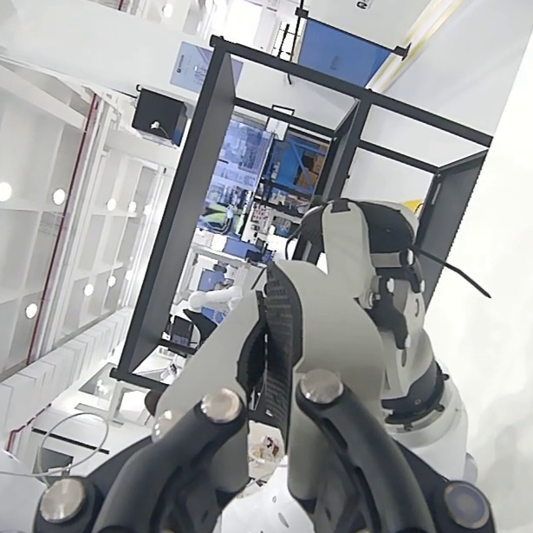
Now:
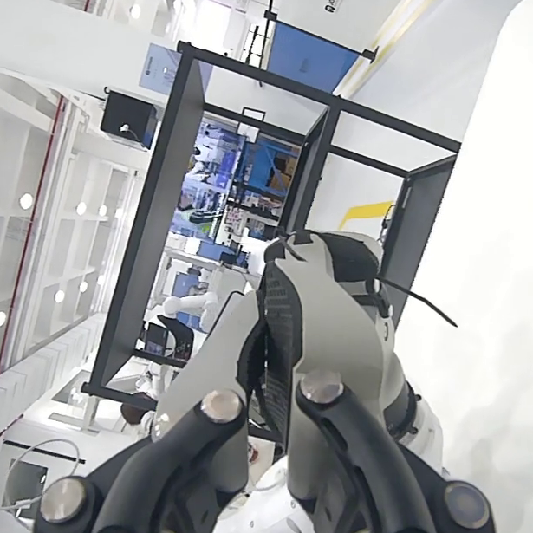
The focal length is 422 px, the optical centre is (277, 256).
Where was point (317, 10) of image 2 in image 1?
[349, 7]
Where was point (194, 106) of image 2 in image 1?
[225, 101]
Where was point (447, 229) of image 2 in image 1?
[476, 219]
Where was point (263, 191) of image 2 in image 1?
[290, 189]
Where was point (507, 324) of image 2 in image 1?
out of view
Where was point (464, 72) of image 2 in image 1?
[497, 69]
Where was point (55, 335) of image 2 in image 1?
[83, 328]
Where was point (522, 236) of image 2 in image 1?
out of view
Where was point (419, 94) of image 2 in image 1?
[450, 92]
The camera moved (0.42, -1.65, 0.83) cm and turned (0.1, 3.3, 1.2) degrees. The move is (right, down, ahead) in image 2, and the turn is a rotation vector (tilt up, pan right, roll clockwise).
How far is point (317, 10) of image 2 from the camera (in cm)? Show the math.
In image 1: (349, 7)
Lens distortion: too large to triangulate
Estimated depth ≈ 371.2 cm
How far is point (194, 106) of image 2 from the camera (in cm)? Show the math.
In image 1: (225, 101)
Lens distortion: small
Without the rotation = (225, 101) rotated by (-0.1, -3.3, -1.2) degrees = (197, 102)
Parallax in y = 102 − 106 = -4 px, too small to triangulate
Estimated depth ≈ 99.8 cm
